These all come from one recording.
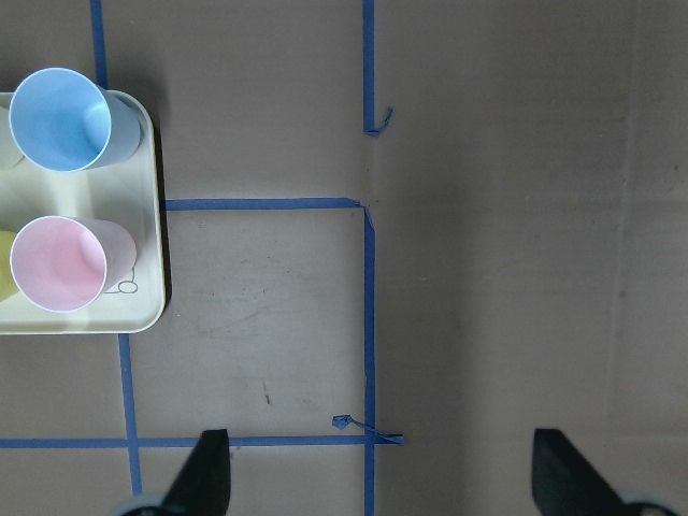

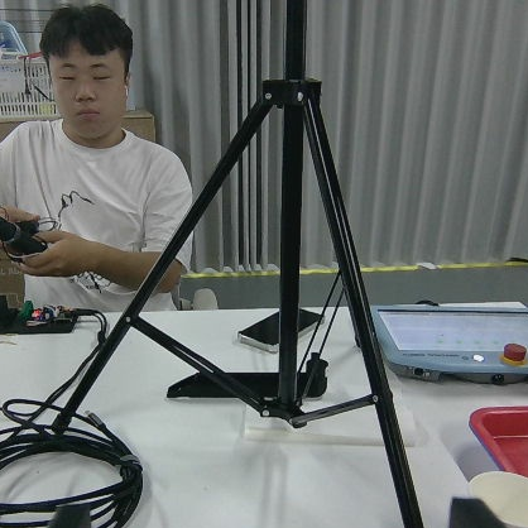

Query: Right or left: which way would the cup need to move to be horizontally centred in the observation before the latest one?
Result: right
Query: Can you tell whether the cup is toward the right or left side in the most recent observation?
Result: right
